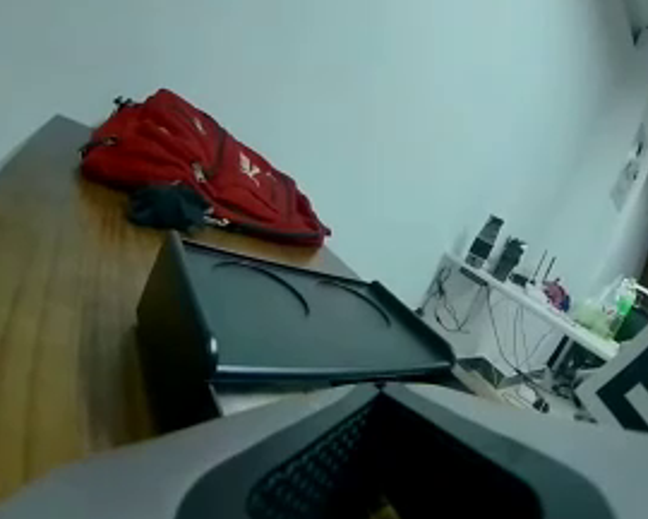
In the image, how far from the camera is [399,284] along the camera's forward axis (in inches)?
62.41

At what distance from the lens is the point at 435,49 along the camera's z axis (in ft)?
3.55

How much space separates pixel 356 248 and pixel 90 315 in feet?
3.71

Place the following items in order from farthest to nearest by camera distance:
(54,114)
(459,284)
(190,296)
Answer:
(459,284) > (54,114) > (190,296)

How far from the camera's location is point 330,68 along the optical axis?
955mm

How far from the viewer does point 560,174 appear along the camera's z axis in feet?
6.40

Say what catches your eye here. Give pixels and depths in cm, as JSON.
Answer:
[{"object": "box", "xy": [286, 323], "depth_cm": 26.1}]

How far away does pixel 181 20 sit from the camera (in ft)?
2.37

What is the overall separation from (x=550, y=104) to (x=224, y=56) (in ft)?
5.45

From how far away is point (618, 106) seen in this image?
1940mm

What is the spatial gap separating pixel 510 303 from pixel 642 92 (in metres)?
1.86

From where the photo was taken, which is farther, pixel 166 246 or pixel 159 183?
pixel 159 183

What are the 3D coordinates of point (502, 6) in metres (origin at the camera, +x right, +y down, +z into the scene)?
(0.696, -0.999, 1.119)

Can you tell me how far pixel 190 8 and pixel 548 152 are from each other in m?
1.91

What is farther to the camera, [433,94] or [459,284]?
[459,284]

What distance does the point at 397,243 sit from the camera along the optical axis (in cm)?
145.0

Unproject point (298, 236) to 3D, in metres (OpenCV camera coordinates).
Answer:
(-0.050, -0.044, 0.706)

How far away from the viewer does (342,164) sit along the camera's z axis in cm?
113.8
